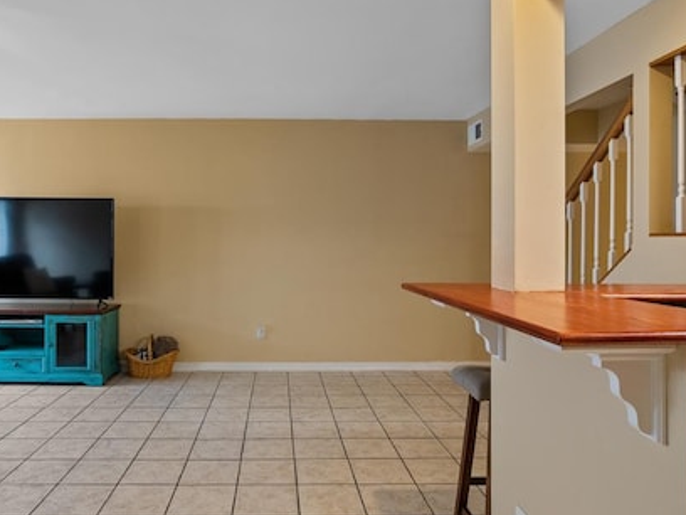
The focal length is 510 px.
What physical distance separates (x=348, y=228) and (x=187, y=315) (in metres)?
1.85

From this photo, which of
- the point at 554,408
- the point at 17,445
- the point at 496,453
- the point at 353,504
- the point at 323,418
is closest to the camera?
the point at 554,408

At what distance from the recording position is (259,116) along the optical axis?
4.98 m

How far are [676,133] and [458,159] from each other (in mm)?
2665

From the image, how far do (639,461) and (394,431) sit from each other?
256 centimetres

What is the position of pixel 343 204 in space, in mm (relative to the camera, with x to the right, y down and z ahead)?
(-9, -537, 5200)

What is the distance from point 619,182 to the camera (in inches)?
186

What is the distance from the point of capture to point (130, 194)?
4.94m

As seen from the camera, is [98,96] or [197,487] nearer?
[197,487]

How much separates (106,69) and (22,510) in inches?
113

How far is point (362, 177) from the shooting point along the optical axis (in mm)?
5223

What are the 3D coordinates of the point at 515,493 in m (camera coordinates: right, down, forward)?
(0.56, 0.78, 1.79)

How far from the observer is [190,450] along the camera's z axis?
3138 millimetres

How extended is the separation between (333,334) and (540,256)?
3619mm

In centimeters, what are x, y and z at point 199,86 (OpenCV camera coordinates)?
(-116, -137, 400)

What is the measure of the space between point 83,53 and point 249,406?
2.85m

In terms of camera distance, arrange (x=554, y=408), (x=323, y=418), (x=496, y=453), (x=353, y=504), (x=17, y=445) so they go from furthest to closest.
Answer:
(x=323, y=418), (x=17, y=445), (x=353, y=504), (x=496, y=453), (x=554, y=408)

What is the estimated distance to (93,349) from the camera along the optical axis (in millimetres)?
4429

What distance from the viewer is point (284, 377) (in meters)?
4.92

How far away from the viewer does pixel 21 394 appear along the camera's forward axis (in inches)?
164

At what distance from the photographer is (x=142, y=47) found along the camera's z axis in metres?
3.18

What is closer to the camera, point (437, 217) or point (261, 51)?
point (261, 51)

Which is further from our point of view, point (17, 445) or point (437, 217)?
point (437, 217)
